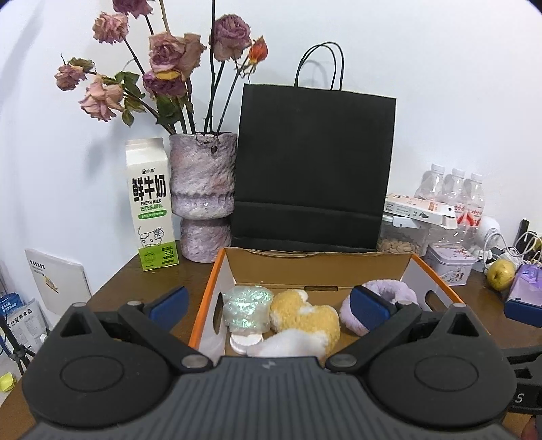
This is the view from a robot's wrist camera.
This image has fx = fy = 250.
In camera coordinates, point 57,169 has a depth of 55.9 cm.
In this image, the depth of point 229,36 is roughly 26.3 cm.
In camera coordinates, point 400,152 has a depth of 47.4 cm.
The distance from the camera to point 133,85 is 35.6 cm.
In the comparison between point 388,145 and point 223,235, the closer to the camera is point 388,145.
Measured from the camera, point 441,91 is 40.8 cm away.
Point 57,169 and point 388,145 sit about 86.9 cm from each other.
